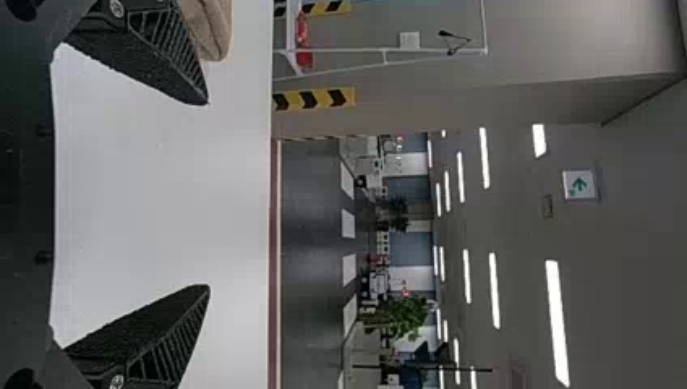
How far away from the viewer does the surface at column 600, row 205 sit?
Approx. 2.87 m.
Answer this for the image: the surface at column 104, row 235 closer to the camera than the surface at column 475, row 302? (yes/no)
Yes.
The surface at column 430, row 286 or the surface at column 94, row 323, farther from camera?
The surface at column 430, row 286.
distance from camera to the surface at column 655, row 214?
Approx. 2.27 m.
